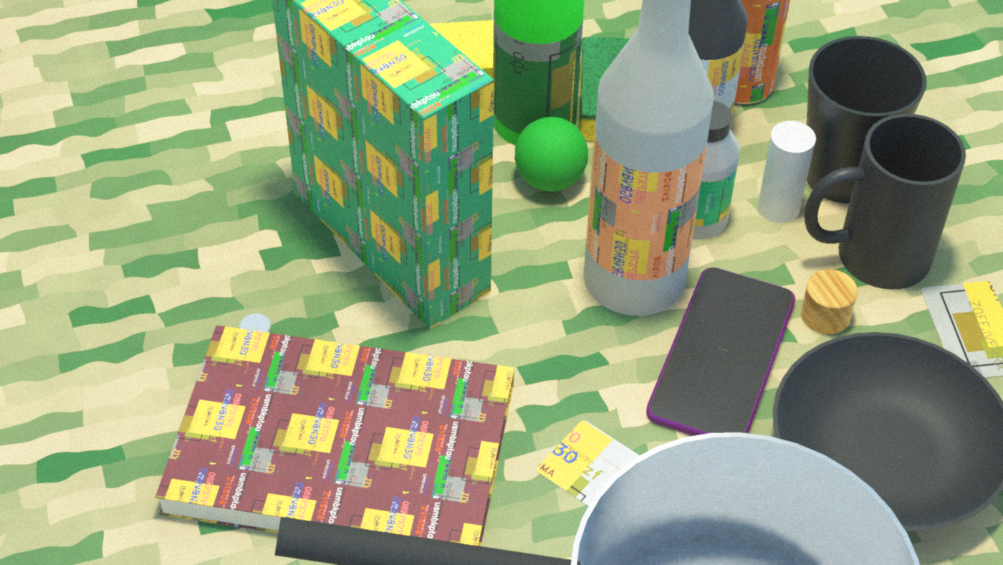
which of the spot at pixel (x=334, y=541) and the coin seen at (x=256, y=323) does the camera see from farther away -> The coin seen at (x=256, y=323).
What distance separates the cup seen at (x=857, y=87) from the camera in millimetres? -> Approx. 1284 mm.
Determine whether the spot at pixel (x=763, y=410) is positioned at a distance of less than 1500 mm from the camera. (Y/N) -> Y.
